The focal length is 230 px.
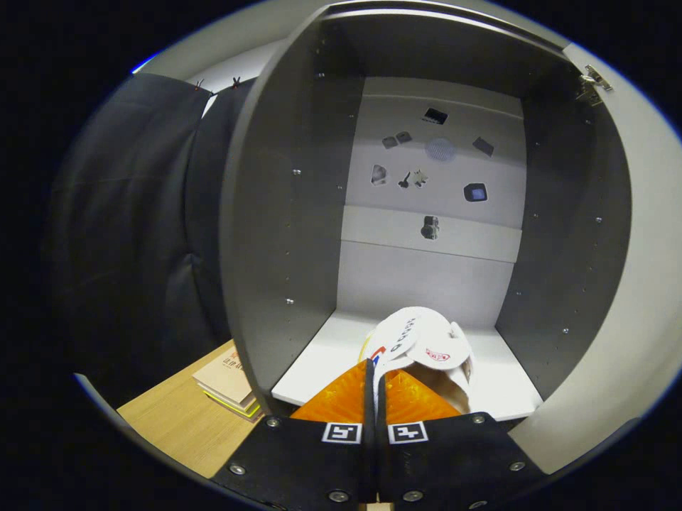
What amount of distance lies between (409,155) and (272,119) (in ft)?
1.010

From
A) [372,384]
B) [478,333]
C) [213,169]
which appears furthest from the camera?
[213,169]

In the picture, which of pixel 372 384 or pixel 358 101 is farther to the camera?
pixel 358 101

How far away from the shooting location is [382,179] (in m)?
0.418

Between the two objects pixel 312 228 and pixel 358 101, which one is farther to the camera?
pixel 358 101

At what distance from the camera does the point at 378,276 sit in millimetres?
447

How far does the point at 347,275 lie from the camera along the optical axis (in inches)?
18.29

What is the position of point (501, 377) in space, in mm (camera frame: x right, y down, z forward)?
(223, 201, 229)

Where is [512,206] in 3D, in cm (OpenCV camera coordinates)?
(32.3, -11.5, 35.0)

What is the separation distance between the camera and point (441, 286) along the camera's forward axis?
0.414 m

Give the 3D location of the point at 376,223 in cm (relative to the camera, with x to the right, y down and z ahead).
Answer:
(6.6, -7.0, 43.1)

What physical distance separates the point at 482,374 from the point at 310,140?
1.411 ft

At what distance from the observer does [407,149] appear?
0.396 metres

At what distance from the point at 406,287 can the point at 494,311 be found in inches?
7.82

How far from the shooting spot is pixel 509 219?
35.5 centimetres

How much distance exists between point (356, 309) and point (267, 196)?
1.133 ft

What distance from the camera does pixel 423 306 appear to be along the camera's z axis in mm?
430

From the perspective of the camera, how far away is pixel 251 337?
0.197 meters

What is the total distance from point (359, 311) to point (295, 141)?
0.380 metres

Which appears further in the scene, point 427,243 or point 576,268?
point 427,243

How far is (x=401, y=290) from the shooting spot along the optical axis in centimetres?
43.9

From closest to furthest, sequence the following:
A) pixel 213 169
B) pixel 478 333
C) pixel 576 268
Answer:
pixel 576 268 → pixel 478 333 → pixel 213 169

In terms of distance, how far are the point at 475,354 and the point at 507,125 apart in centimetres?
52.8
